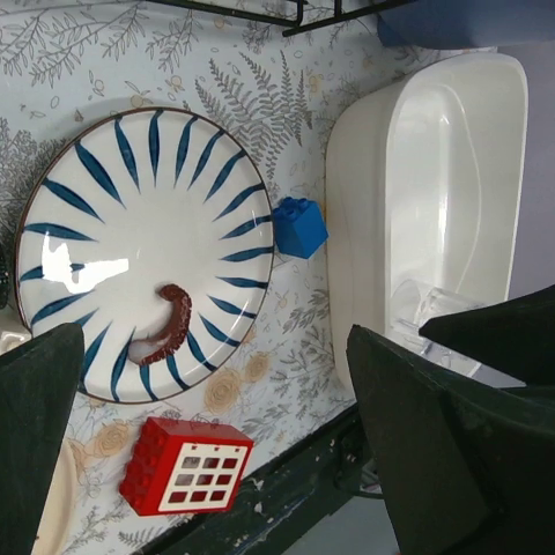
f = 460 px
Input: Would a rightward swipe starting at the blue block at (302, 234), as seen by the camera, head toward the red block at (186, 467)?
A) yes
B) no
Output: B
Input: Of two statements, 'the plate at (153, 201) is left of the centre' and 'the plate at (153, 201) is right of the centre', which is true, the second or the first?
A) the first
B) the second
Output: A
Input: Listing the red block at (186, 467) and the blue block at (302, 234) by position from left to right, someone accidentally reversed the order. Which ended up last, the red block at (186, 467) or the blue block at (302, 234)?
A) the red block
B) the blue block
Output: A
